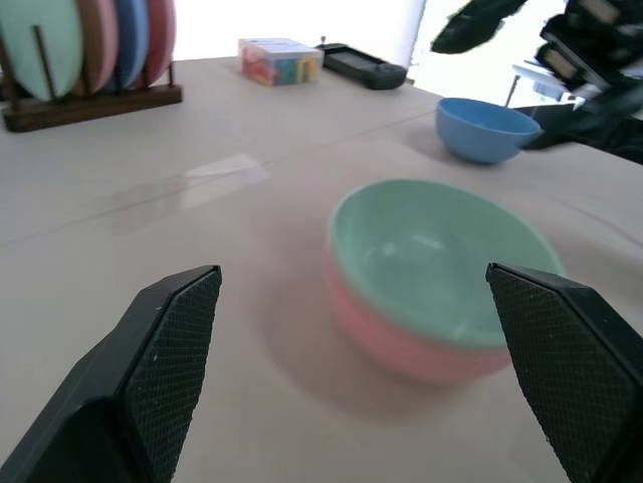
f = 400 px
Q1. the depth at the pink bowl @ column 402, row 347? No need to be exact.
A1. Around 7 inches.

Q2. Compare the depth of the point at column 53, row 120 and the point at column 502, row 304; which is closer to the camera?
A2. Should be the point at column 502, row 304.

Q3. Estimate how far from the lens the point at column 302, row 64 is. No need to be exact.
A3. Looks like 27 inches.

